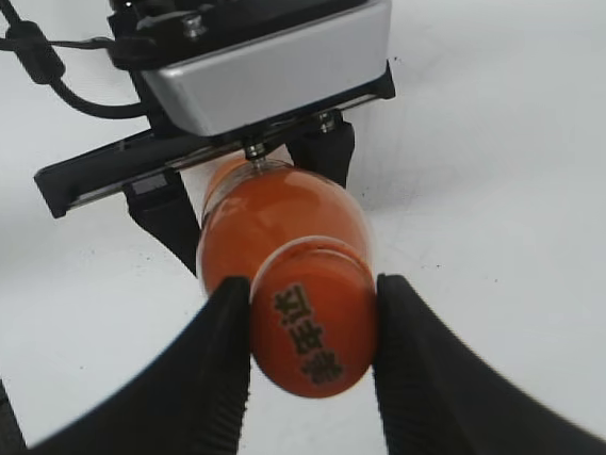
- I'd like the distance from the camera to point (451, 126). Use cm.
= 35.9
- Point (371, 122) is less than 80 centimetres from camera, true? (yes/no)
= Yes
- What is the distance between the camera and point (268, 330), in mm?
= 107
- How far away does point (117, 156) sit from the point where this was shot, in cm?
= 21.1
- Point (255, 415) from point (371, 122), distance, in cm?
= 21.5
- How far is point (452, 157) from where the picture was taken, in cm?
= 36.3
